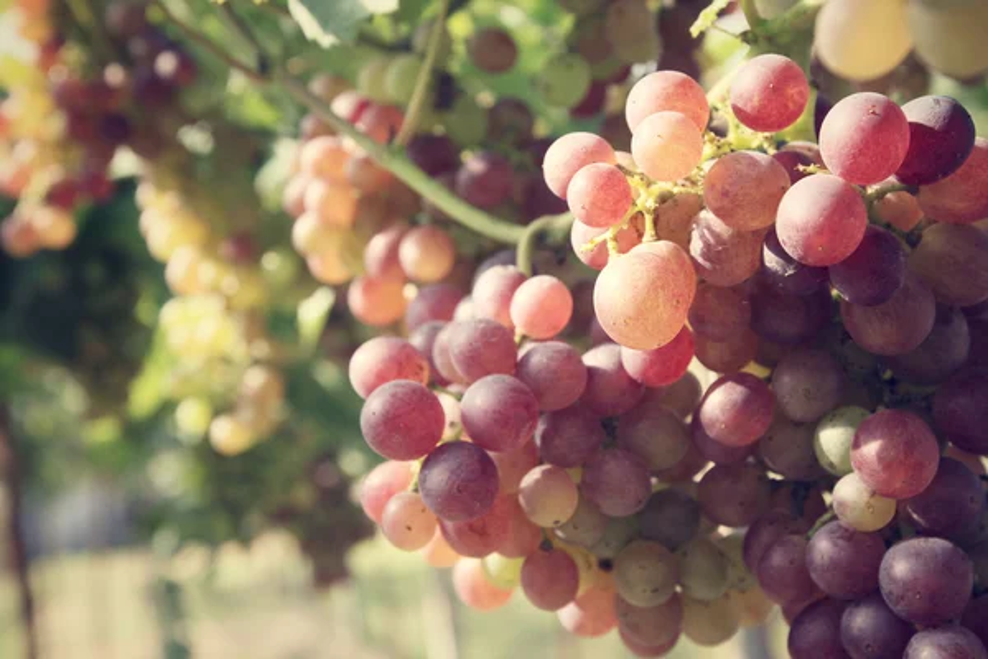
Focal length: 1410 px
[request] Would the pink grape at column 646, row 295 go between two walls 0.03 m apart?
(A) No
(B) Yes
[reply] B
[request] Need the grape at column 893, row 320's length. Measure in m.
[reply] 0.017 m
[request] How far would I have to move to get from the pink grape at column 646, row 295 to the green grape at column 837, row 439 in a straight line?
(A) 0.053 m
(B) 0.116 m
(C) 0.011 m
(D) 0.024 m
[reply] A
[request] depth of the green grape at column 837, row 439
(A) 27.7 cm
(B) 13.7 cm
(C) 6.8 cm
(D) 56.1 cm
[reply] A
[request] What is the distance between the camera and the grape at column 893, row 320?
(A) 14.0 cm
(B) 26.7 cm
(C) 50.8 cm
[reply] B
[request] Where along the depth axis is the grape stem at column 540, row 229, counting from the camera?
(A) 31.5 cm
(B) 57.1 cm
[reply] A
